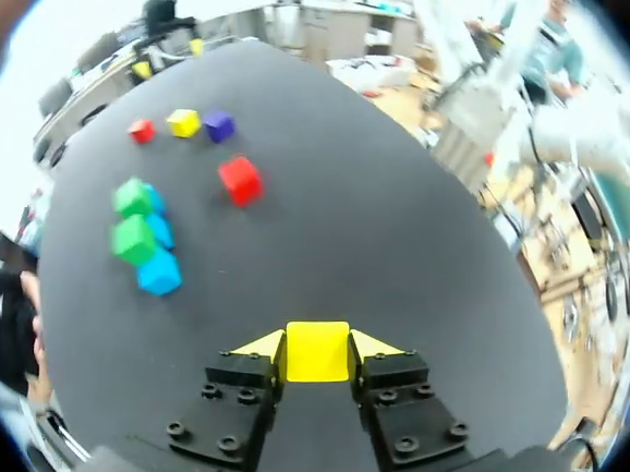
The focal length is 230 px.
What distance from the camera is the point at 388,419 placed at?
0.049 metres

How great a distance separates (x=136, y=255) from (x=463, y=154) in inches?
25.76

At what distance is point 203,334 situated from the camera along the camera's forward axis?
0.170 metres

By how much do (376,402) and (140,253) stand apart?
195mm

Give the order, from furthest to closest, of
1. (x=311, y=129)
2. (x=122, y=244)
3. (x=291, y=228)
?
(x=311, y=129)
(x=291, y=228)
(x=122, y=244)

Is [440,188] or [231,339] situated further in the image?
[440,188]

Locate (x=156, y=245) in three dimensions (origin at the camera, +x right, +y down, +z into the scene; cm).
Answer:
(-14.1, 0.7, 16.9)

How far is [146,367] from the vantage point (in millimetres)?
150

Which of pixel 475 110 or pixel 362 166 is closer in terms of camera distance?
pixel 362 166

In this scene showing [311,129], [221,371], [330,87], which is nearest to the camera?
[221,371]

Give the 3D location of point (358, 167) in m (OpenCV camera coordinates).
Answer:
(0.048, -0.078, 0.249)

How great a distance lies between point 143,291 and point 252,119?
0.263 meters

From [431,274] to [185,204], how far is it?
266mm

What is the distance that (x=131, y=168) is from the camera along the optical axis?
0.259 metres

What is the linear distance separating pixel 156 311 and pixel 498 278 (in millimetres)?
361

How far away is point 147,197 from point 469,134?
0.593 metres

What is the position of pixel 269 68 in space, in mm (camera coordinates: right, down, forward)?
(-94, -352, 379)

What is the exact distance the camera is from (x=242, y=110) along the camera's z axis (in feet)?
0.991

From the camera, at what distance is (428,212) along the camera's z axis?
0.740ft

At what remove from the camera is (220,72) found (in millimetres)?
385

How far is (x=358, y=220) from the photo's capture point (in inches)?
8.63

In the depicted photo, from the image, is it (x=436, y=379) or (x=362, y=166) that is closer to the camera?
(x=436, y=379)

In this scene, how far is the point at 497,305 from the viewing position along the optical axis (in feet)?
0.587
